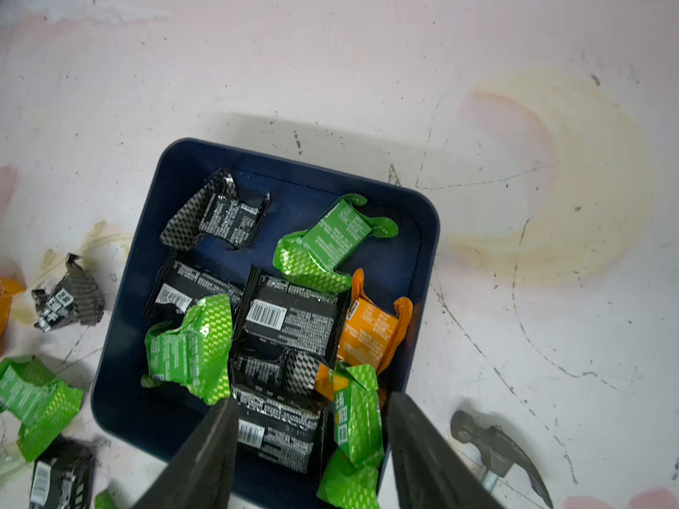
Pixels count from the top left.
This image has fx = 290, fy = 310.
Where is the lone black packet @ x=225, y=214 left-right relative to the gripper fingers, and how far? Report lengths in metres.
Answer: left 0.067
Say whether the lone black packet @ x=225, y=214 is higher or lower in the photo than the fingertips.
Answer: higher
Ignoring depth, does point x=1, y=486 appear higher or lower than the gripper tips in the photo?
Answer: lower
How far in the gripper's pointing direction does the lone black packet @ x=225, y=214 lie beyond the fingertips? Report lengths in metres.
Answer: 0.149
